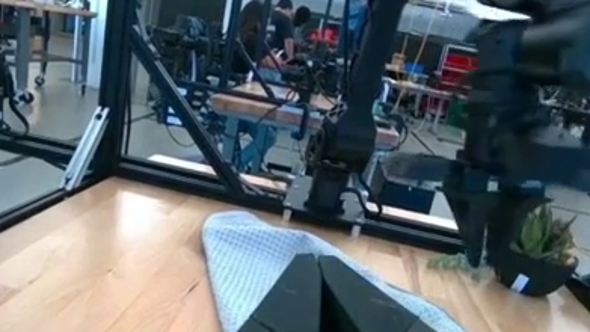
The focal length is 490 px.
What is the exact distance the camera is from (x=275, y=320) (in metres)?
0.07

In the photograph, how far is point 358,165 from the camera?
29.47 inches

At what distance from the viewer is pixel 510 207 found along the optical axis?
1.495 ft

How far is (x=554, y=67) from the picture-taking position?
38.2 centimetres

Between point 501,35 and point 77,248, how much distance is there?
474 mm

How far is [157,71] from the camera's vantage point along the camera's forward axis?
75.9cm

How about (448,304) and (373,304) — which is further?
(448,304)

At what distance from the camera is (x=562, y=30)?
377mm

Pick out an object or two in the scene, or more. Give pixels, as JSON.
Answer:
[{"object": "small leafy plant sprig", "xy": [533, 236]}]

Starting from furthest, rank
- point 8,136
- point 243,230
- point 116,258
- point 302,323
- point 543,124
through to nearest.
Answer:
point 8,136 → point 243,230 → point 116,258 → point 543,124 → point 302,323

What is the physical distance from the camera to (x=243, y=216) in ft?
2.26

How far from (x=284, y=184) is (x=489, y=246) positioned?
46.4 centimetres

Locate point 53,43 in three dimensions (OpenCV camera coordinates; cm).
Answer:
(-214.3, -108.9, 430.9)

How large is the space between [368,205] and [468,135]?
38.9cm

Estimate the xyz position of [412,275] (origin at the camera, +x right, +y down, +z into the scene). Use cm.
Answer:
(15.5, 14.5, 65.2)

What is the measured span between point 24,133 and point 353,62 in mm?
580

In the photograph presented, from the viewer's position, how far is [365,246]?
0.72m

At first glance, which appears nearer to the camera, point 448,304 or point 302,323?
point 302,323
